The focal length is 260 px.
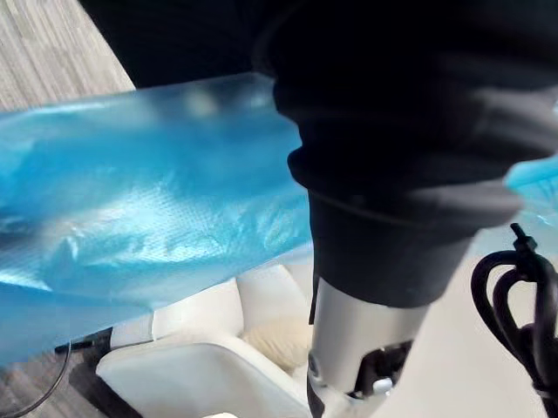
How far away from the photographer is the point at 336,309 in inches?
5.05

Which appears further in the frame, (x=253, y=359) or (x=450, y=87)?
(x=253, y=359)

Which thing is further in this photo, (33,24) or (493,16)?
(33,24)

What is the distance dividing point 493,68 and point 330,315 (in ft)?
0.379

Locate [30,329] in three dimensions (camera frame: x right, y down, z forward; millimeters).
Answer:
(-139, 62, 143)

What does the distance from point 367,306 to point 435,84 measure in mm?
91

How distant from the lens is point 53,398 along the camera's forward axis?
67.6 cm

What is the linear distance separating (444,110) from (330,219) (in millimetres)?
48

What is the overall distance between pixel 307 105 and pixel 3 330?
0.621 feet

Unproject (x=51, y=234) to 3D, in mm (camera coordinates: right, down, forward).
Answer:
(-113, 8, 128)

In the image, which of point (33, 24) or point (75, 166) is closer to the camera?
point (75, 166)

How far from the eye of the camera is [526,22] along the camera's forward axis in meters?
0.067

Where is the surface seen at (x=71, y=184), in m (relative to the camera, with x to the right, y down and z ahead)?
(-0.100, -0.016, 0.124)

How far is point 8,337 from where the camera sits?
0.457 ft

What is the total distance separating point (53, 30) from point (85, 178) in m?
1.289

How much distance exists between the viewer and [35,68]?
83.8 centimetres

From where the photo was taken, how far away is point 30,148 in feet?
0.364

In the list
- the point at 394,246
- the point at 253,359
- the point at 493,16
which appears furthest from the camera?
the point at 253,359

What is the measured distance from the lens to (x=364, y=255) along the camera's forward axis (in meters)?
0.103

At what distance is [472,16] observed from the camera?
0.067 meters

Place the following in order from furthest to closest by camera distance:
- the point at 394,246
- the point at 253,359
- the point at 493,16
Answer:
1. the point at 253,359
2. the point at 394,246
3. the point at 493,16

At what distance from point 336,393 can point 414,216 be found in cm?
17.6

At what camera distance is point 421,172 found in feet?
0.232
